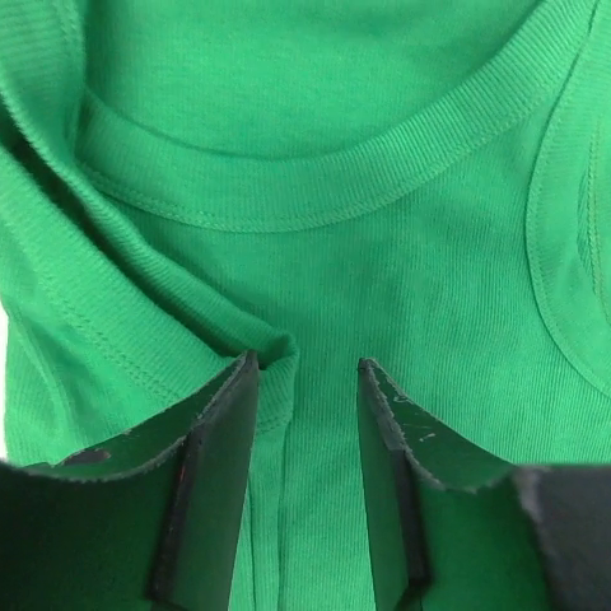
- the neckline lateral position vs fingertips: 1.9 inches left
